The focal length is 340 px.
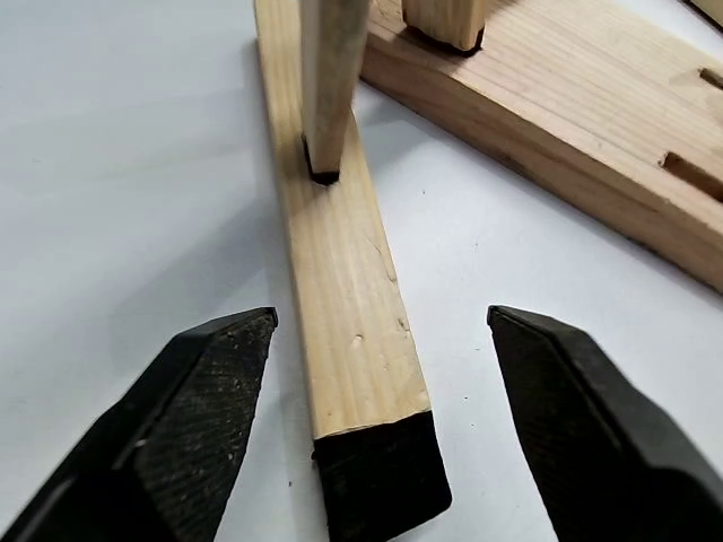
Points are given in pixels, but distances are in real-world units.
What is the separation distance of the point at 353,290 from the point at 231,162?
9.0cm

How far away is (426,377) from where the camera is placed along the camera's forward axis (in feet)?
0.405

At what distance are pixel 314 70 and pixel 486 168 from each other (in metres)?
0.110

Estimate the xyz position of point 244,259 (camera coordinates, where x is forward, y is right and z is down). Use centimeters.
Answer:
(13.4, -5.0, -1.4)

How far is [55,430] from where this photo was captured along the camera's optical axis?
0.341ft

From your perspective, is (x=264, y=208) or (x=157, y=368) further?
(x=264, y=208)

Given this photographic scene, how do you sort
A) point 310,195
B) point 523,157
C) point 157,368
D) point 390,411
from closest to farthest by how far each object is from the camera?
point 157,368 < point 390,411 < point 310,195 < point 523,157

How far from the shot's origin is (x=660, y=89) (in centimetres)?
17.8

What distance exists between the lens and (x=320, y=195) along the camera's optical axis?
12.7cm

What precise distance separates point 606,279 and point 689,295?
40mm

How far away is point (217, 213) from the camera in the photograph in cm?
14.1

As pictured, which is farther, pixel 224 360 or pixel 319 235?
pixel 319 235

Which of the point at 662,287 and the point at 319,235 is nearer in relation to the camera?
the point at 319,235

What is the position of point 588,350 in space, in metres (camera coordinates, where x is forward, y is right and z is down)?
(0.064, 0.040, 0.011)

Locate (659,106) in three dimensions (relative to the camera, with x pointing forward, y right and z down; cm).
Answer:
(17.1, 14.4, -9.4)

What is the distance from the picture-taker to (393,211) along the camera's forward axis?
15.4cm

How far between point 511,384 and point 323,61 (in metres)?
0.091

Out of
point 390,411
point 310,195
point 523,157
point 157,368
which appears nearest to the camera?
point 157,368

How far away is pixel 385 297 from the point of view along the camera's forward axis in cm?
11.5

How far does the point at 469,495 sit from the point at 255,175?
0.148m

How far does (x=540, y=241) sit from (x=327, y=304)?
0.346ft

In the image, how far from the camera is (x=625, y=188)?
149mm

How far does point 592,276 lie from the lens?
0.498ft
